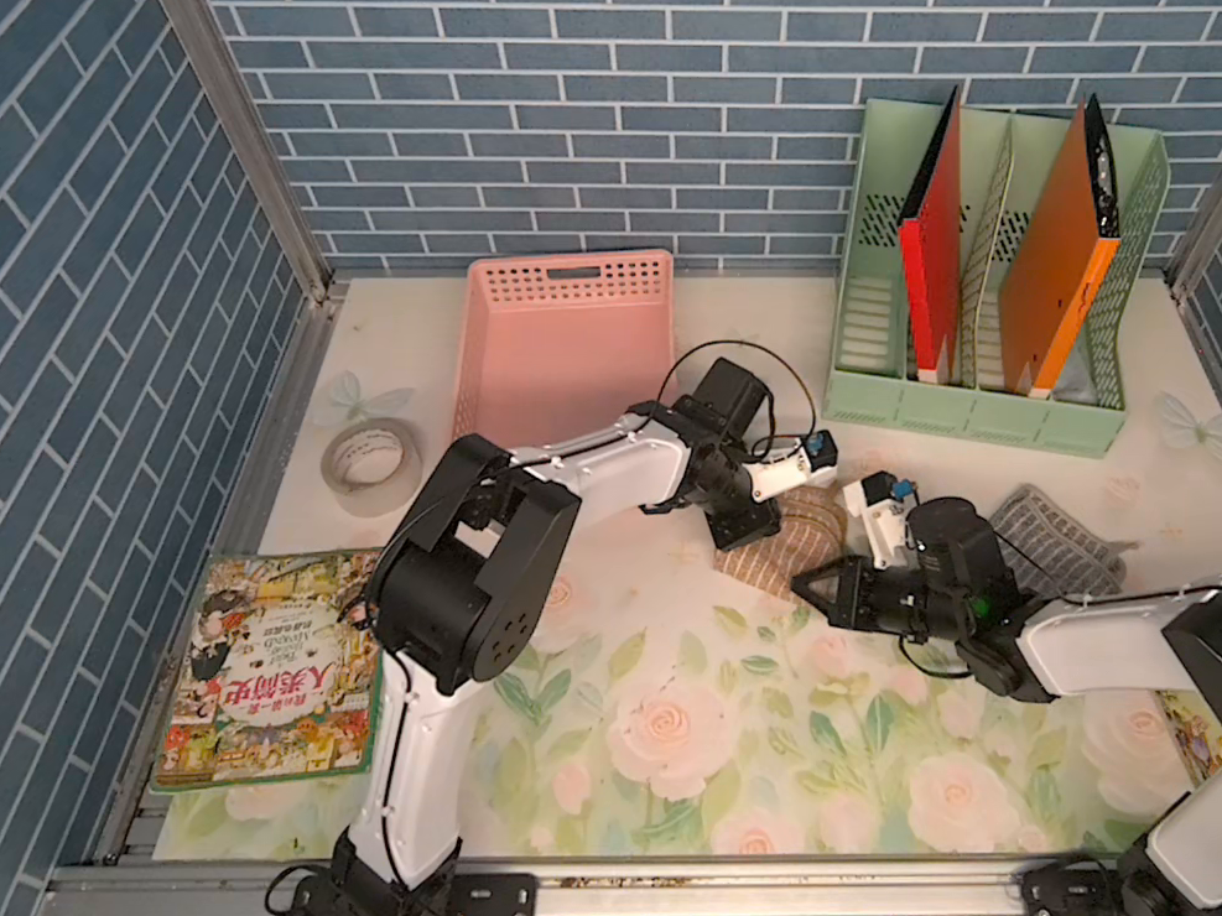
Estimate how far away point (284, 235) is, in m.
1.191
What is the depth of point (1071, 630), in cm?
63.5
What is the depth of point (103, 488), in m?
0.833
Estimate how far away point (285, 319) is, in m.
1.209
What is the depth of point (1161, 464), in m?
1.068
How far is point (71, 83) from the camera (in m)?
0.804
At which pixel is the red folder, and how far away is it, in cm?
(930, 223), 88.8 cm
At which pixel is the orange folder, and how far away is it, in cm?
(1055, 274), 86.5 cm
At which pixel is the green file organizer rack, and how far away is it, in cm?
(1005, 160), 105.1 cm
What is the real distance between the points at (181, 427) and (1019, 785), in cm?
91.0
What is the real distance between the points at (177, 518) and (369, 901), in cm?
50.0
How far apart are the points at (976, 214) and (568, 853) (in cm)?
82.5
